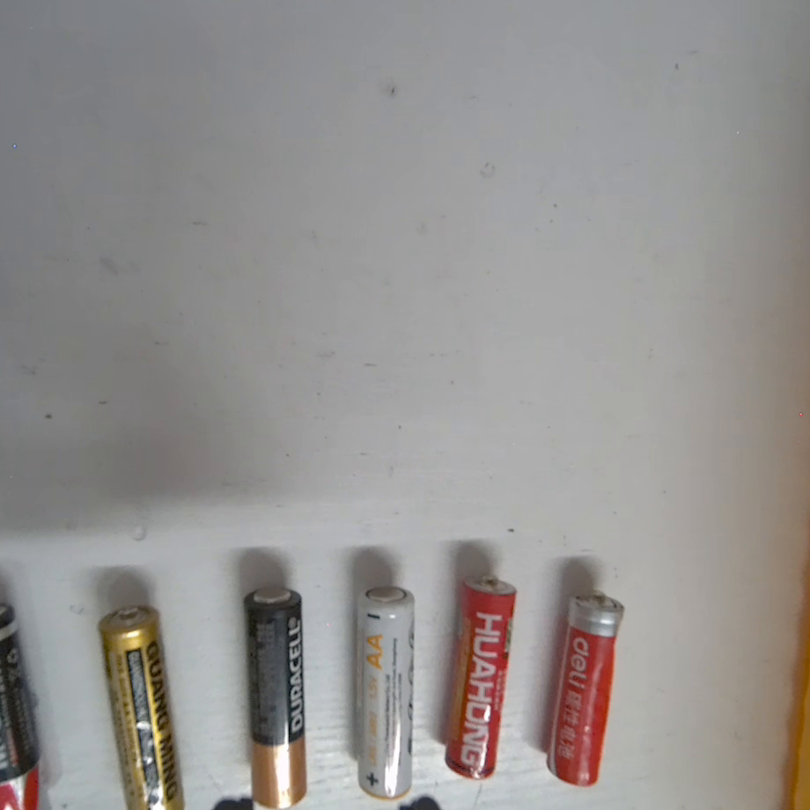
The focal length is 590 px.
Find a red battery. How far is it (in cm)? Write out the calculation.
Pixel: (488, 594)
Edge pixels: (471, 777), (489, 575)
Size in the image = sqrt((489 - 471)^2 + (777 - 575)^2) = 203 px
True size: about 4.9 cm
Depth = focal length * true size / size in the image = 590 * 4.9 / 203 = 14.2 cm
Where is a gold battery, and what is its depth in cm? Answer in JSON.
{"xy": [129, 631], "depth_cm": 12.9}
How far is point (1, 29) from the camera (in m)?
0.117
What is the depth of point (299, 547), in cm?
14.6
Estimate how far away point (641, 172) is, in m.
0.149
